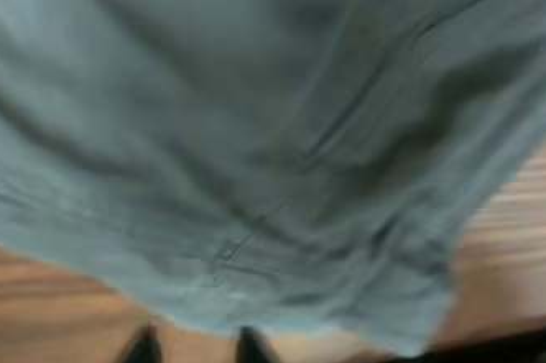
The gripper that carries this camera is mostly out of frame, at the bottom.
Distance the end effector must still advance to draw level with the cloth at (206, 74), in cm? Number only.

12.2

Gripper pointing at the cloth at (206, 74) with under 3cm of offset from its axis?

Yes

